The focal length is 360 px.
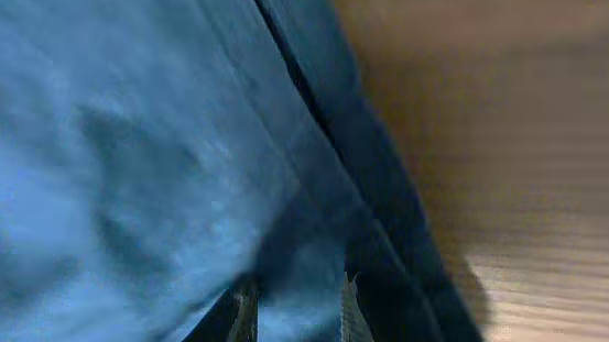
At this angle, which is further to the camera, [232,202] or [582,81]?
[232,202]

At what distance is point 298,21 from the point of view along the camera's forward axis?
9.6 centimetres

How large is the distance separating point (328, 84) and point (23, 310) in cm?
15.2

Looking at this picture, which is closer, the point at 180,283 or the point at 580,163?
the point at 580,163

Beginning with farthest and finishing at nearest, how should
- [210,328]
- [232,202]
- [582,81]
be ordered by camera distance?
[232,202] > [582,81] > [210,328]

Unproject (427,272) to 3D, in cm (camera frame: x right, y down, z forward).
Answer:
(3.6, 3.0, 10.7)

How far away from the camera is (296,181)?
10.6 cm

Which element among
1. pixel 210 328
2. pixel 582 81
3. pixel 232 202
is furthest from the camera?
pixel 232 202

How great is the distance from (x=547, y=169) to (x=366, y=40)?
59 millimetres

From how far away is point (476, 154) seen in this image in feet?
0.32

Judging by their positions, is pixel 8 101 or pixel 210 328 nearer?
pixel 210 328

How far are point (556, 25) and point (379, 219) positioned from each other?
0.07m

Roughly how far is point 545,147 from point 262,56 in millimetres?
79

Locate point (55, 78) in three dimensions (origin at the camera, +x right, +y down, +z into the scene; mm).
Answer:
(-82, -30, 114)

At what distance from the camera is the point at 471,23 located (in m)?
0.09

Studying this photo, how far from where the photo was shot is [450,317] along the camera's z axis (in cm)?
10.9

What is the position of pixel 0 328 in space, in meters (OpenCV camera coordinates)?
(-0.127, 0.066, 0.146)

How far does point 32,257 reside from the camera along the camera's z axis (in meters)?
0.14

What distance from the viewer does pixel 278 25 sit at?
0.10 meters

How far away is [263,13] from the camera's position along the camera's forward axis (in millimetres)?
96

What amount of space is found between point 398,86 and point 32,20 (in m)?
0.12

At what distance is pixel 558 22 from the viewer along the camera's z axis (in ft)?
0.28
